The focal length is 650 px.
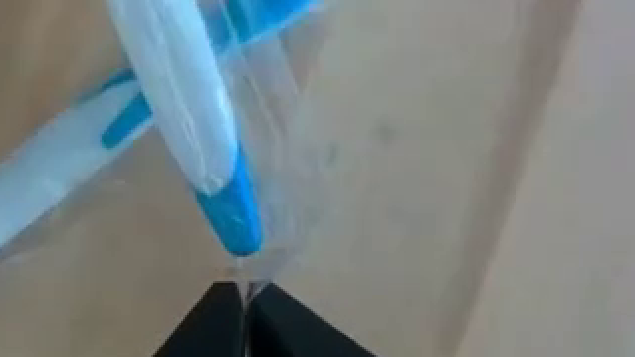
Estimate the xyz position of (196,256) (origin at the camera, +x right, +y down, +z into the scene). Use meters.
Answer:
(-0.022, 0.014, 0.117)

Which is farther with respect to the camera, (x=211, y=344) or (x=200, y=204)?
(x=200, y=204)

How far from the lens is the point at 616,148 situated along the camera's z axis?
0.14 m

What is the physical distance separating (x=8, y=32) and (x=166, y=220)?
0.04 metres

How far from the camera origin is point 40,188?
0.357 feet

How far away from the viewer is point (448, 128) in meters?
0.13

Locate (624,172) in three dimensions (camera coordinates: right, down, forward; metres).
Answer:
(0.057, -0.001, 0.136)

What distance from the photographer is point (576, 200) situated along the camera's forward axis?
134mm

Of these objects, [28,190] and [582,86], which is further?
[582,86]

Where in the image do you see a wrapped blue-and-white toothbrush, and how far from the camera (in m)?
(160,40), 0.108 m

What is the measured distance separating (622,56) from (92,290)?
0.360 feet

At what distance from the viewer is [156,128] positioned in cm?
11.6

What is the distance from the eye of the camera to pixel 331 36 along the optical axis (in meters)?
0.12

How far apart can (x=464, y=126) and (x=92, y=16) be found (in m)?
0.07

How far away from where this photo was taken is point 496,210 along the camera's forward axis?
130mm

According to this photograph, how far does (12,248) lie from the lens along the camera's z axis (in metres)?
0.11

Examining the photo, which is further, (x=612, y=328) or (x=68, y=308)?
(x=612, y=328)
